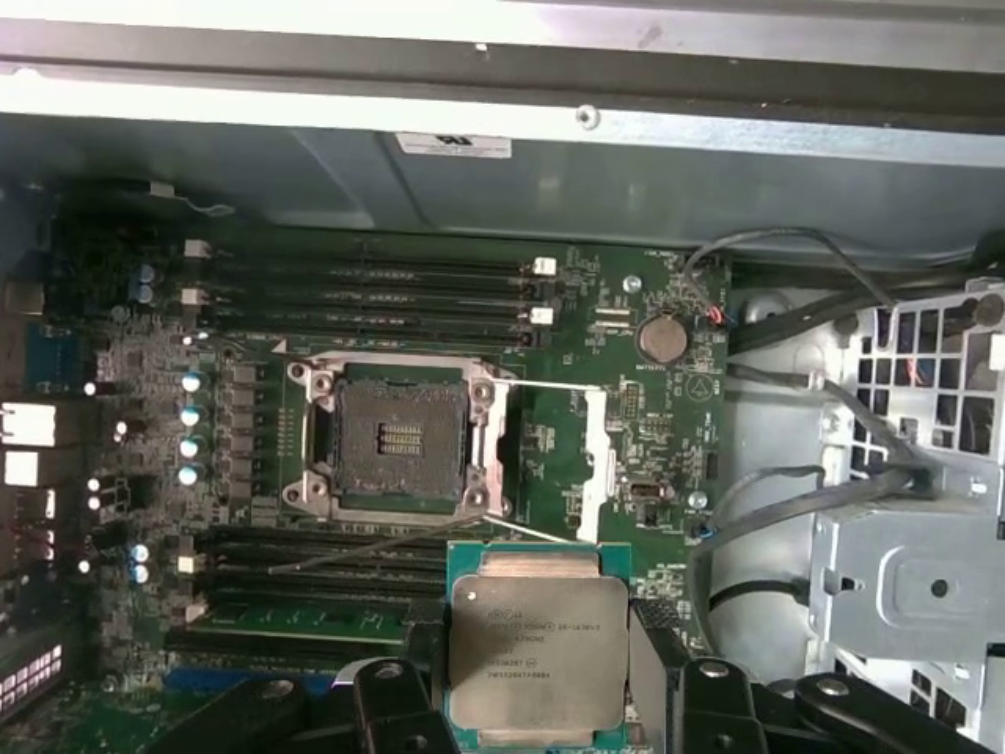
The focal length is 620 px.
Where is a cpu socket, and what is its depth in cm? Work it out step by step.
Location: (402, 431)
Edges: (302, 436), (498, 441)
Apparent size = √((498 - 302)² + (441 - 436)²) = 196 px
Physical size ≈ 8.7 cm
Distance from the camera = focal length × physical size / apparent size = 620 × 8.7 / 196 = 27.5 cm
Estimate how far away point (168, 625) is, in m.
0.284
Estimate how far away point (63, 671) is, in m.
0.272
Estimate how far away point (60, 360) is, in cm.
27.6
